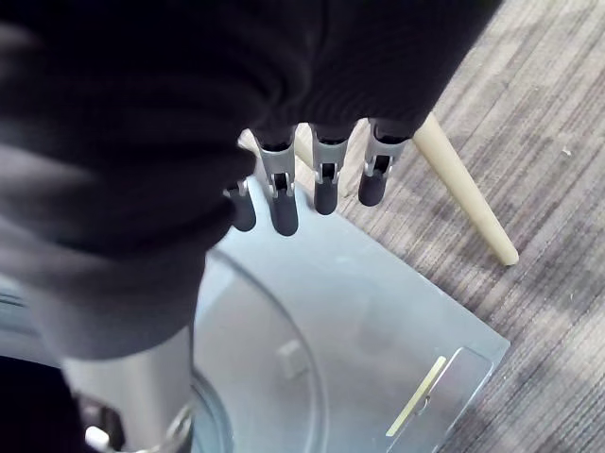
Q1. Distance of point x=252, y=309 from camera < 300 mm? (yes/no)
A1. Yes

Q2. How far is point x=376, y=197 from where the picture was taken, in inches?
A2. 6.1 in

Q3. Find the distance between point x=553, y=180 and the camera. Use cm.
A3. 37.2 cm

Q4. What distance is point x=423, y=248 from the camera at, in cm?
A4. 46.3 cm

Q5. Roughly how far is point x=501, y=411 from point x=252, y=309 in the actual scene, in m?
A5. 0.317 m

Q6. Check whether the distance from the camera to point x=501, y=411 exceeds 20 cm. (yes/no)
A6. Yes

